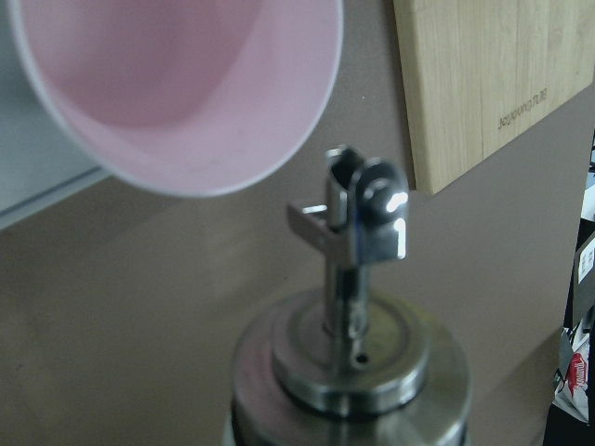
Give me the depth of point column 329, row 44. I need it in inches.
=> 4.6 inches
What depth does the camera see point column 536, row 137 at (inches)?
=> 17.0 inches
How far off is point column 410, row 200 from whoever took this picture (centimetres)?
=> 35.2 centimetres
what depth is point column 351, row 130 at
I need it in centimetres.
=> 29.1 centimetres
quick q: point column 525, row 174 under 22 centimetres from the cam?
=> No
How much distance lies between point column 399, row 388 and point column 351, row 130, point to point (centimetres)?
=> 19.4 centimetres
